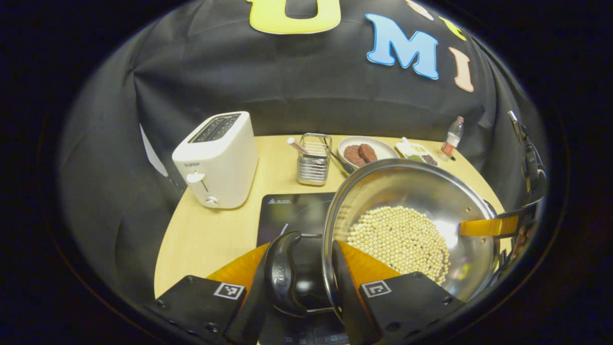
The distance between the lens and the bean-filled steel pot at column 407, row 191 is 22.7 cm.
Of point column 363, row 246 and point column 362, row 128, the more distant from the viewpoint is point column 362, row 128.
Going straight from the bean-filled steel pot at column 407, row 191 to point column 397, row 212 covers 4.3 cm.
